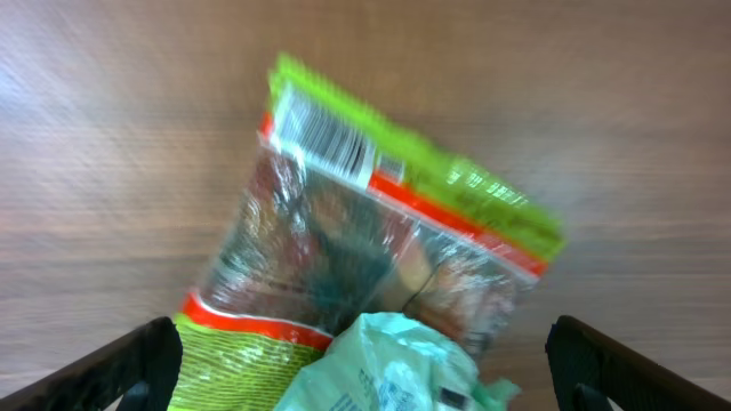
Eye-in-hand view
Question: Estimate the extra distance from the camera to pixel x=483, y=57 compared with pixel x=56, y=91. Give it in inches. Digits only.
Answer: 1.1

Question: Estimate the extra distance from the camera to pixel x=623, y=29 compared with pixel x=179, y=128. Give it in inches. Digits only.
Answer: 1.1

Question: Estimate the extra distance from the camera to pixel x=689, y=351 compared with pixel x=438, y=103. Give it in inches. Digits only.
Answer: 2.0

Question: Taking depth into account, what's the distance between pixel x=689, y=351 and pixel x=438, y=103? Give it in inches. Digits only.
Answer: 7.9

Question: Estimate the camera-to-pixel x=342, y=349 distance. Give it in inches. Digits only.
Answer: 5.0

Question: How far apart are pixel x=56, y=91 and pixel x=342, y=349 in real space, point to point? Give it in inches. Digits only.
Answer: 5.2

